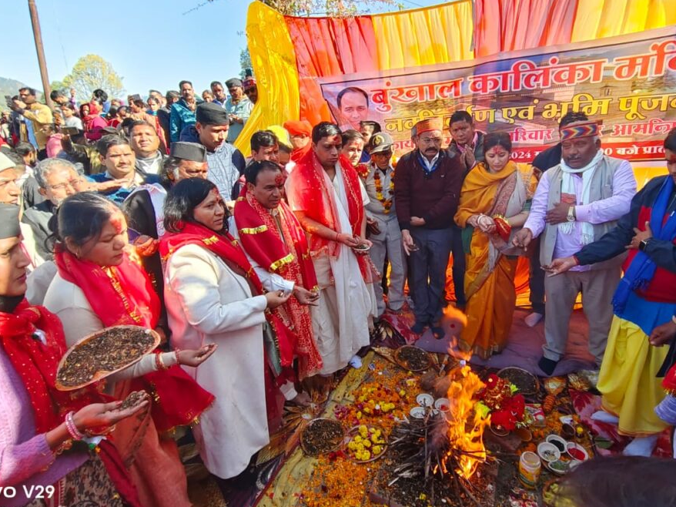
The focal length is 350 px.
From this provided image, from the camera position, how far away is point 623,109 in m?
3.82

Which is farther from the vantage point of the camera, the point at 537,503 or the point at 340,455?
the point at 340,455

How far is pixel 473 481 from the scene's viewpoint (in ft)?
8.14

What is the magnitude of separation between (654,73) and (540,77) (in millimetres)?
1089

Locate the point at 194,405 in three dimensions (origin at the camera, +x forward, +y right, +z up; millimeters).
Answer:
(2285, -905, -957)

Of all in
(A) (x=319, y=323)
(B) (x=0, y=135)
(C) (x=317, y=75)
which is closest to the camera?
(A) (x=319, y=323)

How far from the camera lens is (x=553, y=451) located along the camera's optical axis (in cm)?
268

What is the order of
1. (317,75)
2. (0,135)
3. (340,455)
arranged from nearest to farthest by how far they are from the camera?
(340,455), (317,75), (0,135)

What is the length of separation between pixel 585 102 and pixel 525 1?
142cm

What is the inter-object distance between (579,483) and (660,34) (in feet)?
15.4

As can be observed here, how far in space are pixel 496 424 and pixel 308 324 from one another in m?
1.78

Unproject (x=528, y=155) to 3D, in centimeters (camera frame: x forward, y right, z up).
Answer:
(451, 253, 131)

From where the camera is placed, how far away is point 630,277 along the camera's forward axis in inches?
103

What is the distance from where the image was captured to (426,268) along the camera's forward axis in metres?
4.55

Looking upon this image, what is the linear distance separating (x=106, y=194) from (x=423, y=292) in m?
3.67

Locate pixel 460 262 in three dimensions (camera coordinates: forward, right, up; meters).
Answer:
(4.59, 1.63, -0.11)

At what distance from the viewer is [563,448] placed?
9.03 feet

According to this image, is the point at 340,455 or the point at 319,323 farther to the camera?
the point at 319,323

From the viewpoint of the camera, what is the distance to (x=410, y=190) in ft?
14.2

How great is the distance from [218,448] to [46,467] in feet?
4.02

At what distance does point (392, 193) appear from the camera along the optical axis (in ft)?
15.1

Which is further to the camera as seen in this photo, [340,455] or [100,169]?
[100,169]

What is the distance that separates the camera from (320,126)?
348cm
